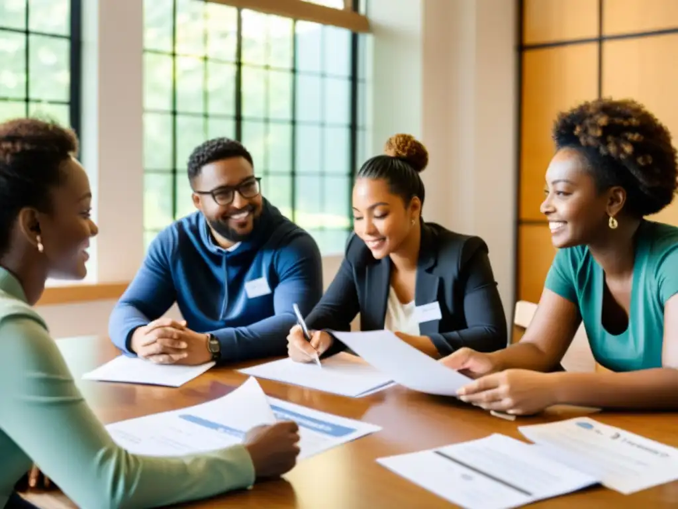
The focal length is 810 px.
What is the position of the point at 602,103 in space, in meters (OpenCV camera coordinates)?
(0.63, -0.36, 1.94)

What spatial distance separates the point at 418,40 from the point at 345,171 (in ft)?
3.17

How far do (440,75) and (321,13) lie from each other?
0.88 metres

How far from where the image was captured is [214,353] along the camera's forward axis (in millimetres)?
2133

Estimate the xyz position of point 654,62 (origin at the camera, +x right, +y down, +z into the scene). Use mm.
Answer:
(1825, -1109, 4684)

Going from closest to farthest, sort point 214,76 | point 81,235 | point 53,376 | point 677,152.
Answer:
point 53,376 < point 81,235 < point 677,152 < point 214,76

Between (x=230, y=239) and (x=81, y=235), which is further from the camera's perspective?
(x=230, y=239)

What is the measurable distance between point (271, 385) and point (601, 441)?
768 mm

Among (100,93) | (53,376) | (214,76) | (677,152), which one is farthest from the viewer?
(214,76)

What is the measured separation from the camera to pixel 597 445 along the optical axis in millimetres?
1396

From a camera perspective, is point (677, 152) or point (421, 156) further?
point (421, 156)

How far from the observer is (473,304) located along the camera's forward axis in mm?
2350

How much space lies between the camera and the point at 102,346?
2.43 m

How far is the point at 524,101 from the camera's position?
17.4 ft

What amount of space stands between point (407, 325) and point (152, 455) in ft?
4.27

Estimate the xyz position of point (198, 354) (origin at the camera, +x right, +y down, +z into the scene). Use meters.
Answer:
(-0.36, 0.26, 2.09)

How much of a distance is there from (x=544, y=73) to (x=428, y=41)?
776mm

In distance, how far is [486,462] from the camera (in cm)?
130

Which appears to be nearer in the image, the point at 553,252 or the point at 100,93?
the point at 100,93

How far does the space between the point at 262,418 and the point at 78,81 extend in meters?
2.87

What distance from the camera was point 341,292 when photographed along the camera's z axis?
2.56 meters

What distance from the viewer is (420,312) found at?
241 cm

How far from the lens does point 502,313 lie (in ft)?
7.71
